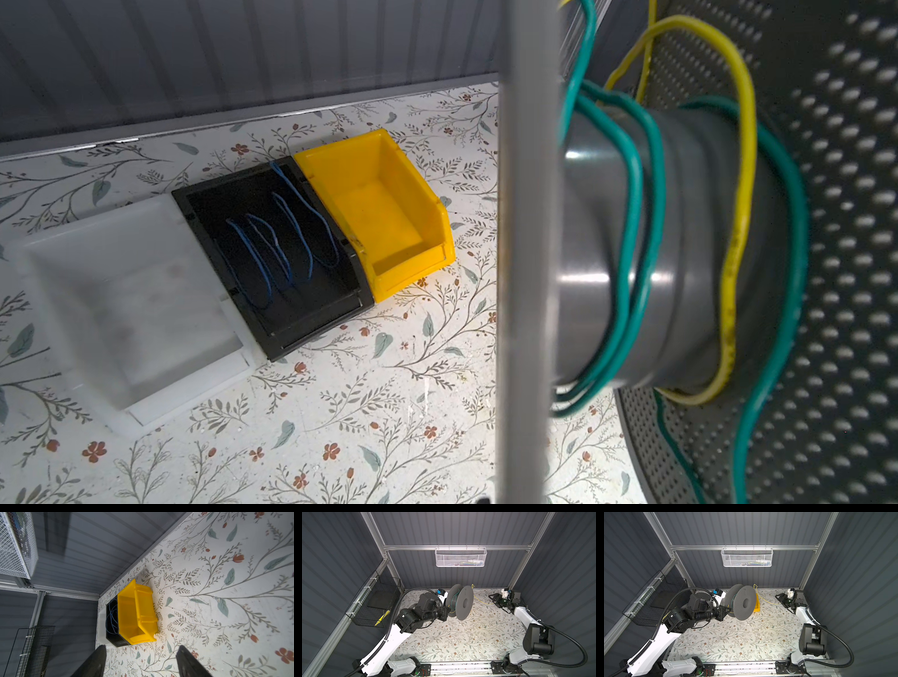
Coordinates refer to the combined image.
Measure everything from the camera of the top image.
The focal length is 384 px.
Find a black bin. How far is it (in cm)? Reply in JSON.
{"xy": [205, 207], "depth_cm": 40.3}
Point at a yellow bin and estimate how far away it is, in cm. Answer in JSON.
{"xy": [382, 207], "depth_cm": 53.8}
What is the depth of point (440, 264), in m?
0.50
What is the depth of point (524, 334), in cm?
4.9
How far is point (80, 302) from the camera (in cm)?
37.2
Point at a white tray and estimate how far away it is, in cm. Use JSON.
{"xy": [128, 289], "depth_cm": 40.2}
